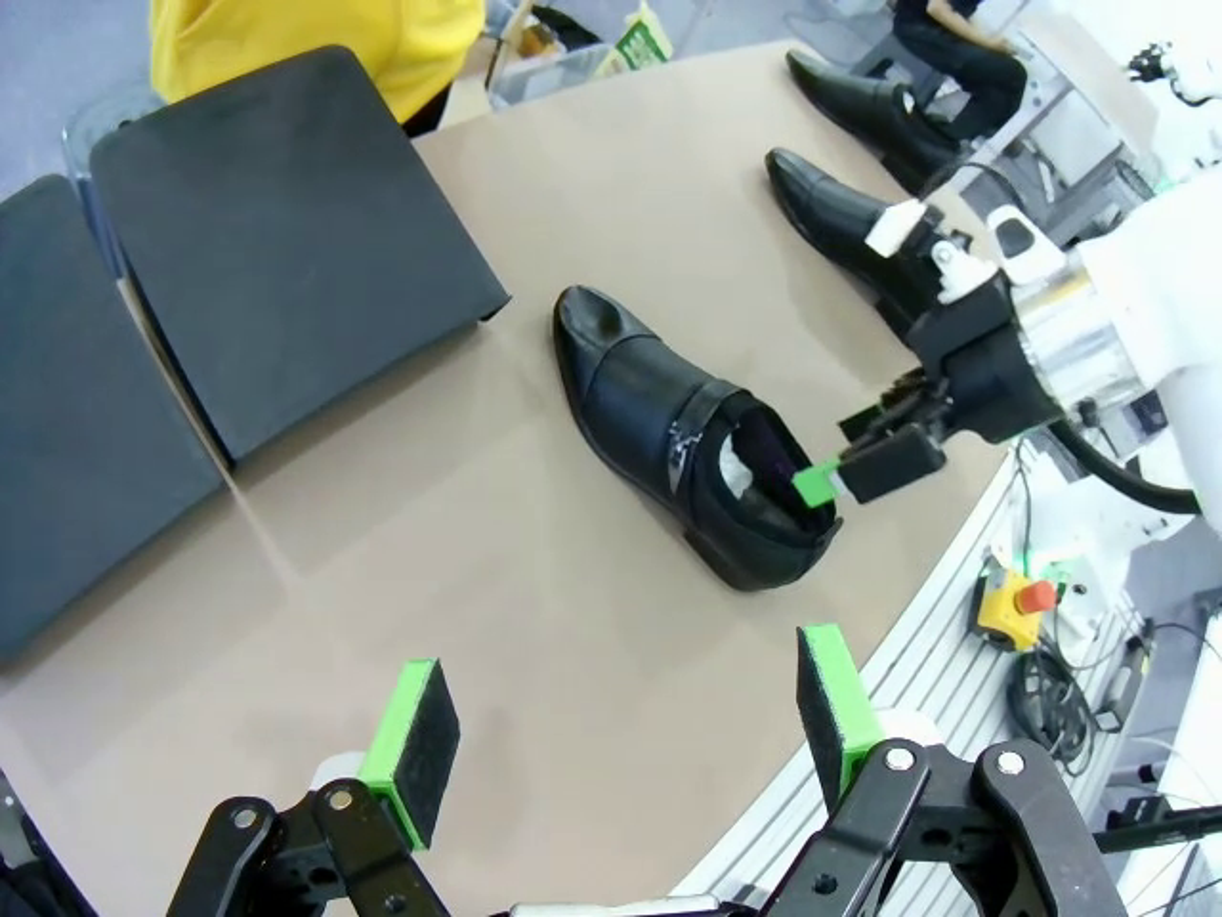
Query: Wider than 7.2 centimetres? I mean the dress shoe at pixel (673,428).
A) Yes
B) No
Result: A) Yes
Query: The dress shoe at pixel (673,428) length?
A) 40 centimetres
B) 26 centimetres
Result: B) 26 centimetres
